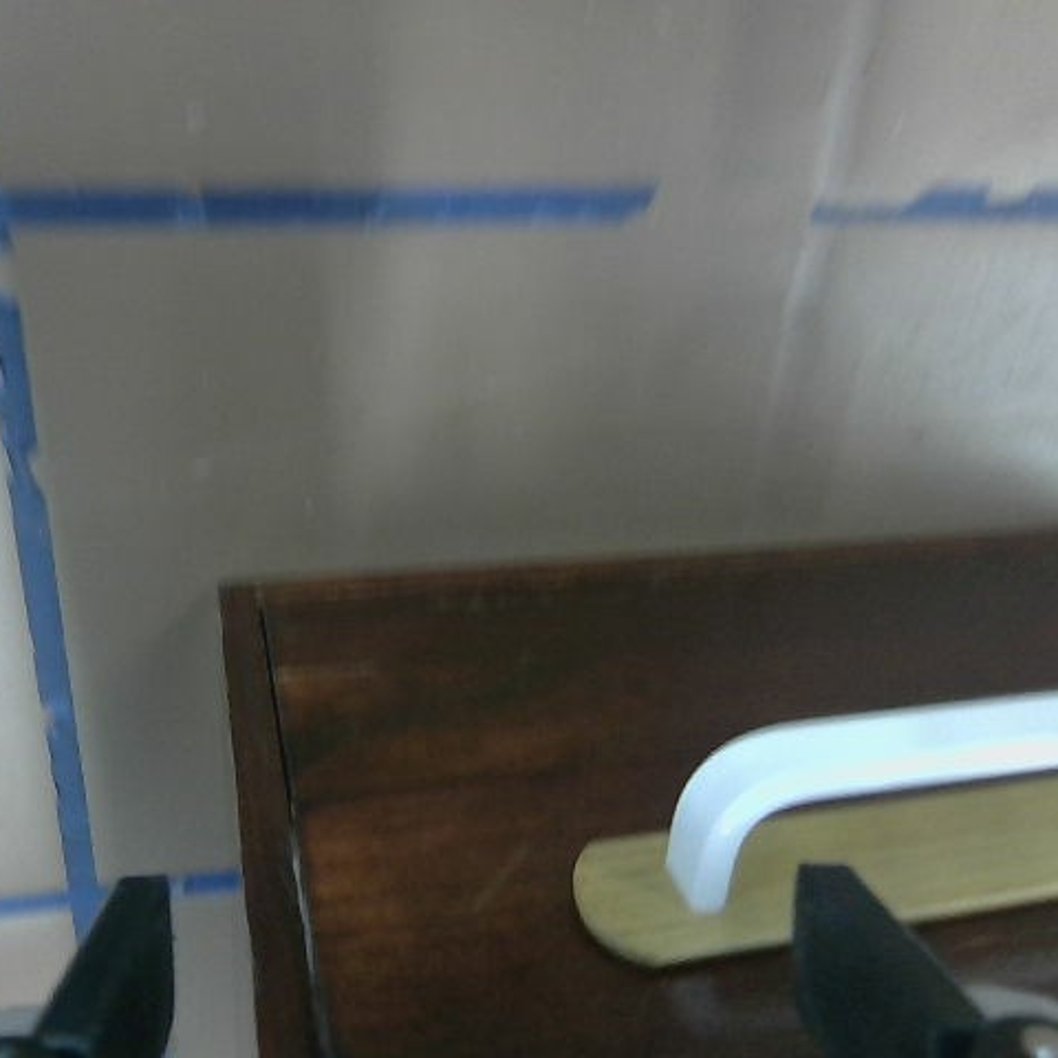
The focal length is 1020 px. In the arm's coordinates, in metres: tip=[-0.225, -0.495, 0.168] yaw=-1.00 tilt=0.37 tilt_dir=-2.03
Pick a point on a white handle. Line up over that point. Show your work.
White handle: at (858, 754)
Spot straight below the gripper: (327, 490)
Gap right in the image ~ 0.094 m
Gap up in the image ~ -0.014 m
Image right, in the arm's axes = (cos(yaw), sin(yaw)) = (cos(-1.00), sin(-1.00)) = (0.540, -0.841)
Image up, in the arm's axes = (-sin(yaw), cos(yaw)) = (0.841, 0.540)
Move = gap right * image right + gap up * image up = 0.094 * (0.540, -0.841) + (-0.014) * (0.841, 0.540) = (0.039, -0.087) m
Target = tip + move = (-0.225, -0.495) + (0.039, -0.087) = (-0.186, -0.582) m
Distance to move = sqrt(0.039**2 + (-0.087)**2) = 0.095 m
Lined up before moving (within 0.02 m)? 0.095 >= 0.02, so no
